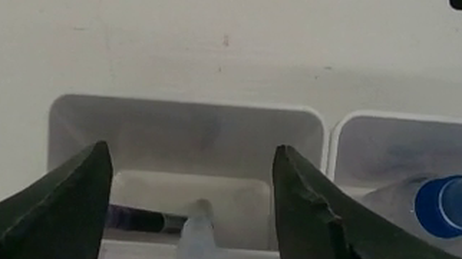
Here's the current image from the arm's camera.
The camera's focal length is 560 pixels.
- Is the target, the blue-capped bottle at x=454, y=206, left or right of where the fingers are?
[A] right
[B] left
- [A]
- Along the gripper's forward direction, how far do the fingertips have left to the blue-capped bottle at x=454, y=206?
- 1.5 cm
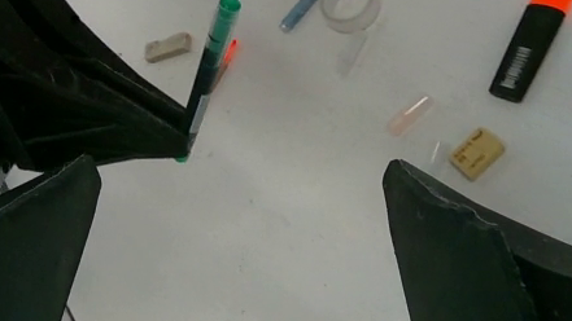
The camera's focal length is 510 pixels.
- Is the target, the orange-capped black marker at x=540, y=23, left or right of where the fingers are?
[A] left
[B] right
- [B]
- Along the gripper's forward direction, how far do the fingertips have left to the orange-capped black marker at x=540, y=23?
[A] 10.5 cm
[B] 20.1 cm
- [B]
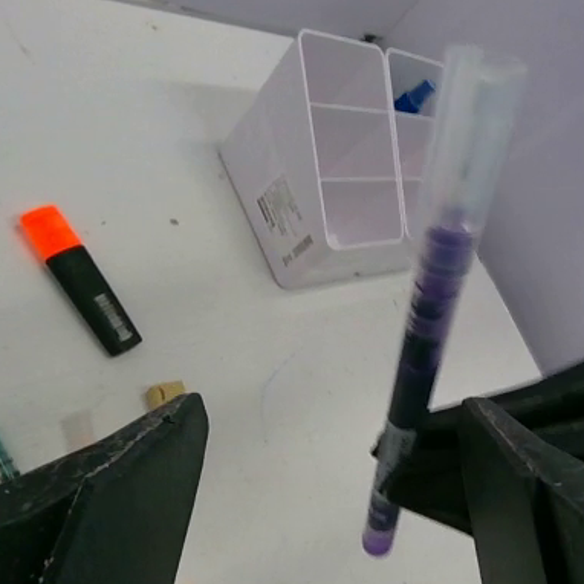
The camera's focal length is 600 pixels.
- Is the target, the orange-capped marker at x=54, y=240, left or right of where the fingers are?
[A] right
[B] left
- [B]
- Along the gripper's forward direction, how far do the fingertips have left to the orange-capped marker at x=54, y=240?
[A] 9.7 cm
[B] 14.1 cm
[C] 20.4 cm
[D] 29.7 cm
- [C]
